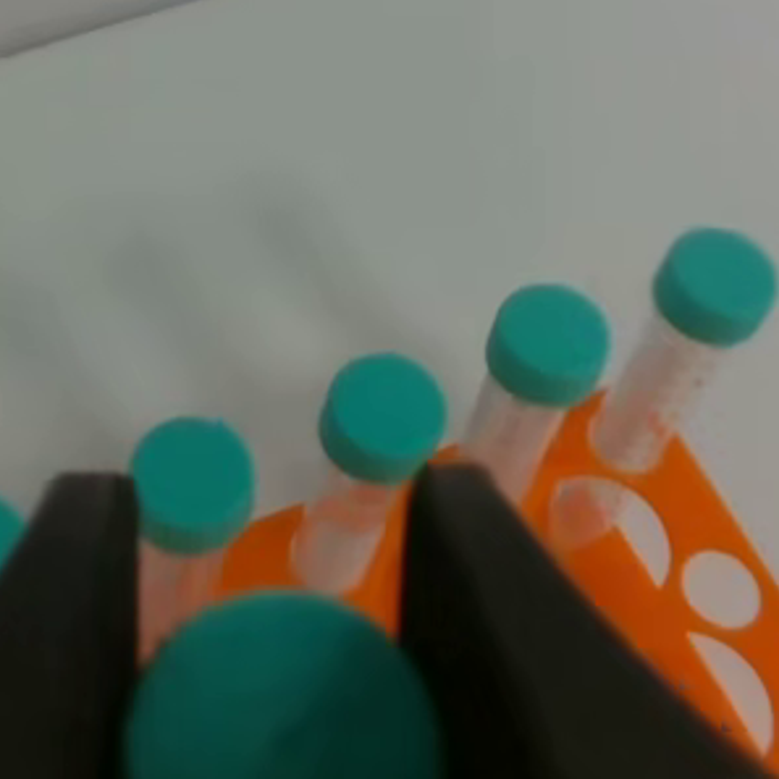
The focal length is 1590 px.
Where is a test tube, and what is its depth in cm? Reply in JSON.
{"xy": [284, 733], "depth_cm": 9.4}
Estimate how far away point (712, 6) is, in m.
0.441
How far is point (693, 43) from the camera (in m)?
0.430
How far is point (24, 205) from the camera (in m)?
0.376
